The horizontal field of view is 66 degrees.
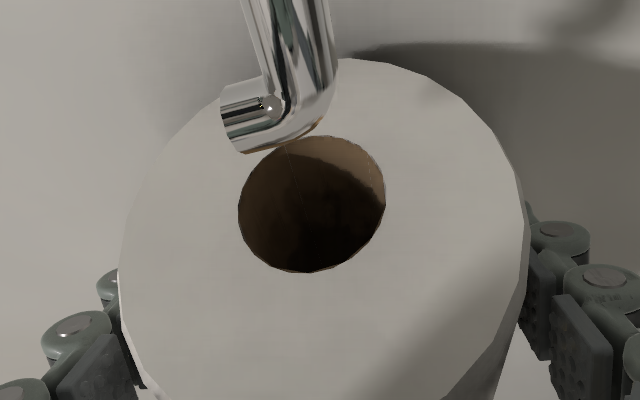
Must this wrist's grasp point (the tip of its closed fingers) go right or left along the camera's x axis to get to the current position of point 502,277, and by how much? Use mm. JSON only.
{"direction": "right", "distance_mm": 28}

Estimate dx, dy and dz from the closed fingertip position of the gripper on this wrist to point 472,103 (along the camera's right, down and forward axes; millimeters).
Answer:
(50, -55, 30)

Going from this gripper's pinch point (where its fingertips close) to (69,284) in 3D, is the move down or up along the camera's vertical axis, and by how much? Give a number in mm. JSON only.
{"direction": "down", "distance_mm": 27}

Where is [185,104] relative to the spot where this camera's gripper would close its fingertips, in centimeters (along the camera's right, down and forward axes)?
(-5.4, -5.4, 2.9)

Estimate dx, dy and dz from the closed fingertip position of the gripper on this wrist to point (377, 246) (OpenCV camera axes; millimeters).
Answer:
(6, -10, -50)

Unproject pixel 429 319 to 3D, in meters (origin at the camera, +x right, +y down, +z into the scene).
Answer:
(0.019, 0.021, 0.087)

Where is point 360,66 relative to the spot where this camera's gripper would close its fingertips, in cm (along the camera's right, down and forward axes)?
(0.6, -5.7, -1.1)

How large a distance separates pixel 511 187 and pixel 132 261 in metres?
0.082

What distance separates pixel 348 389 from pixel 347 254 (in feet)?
0.270

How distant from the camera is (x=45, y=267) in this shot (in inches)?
10.19

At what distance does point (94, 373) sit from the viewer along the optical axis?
0.101 metres

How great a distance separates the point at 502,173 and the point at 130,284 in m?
0.082

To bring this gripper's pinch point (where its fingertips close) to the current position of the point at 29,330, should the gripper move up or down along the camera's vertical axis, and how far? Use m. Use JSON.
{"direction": "down", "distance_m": 0.064}

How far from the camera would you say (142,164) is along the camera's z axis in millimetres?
201

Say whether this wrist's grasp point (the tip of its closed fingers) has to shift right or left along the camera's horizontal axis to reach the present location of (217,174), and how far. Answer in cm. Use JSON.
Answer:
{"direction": "left", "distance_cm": 3.0}

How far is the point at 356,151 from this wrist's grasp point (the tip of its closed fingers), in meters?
0.043

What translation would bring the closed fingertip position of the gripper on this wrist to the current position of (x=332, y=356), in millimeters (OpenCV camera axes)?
(-3, 8, -63)

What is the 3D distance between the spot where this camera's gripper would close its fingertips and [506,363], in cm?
27.3

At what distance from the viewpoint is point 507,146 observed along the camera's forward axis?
194mm

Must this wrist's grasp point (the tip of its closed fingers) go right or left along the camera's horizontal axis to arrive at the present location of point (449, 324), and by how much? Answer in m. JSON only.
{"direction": "right", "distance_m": 0.017}
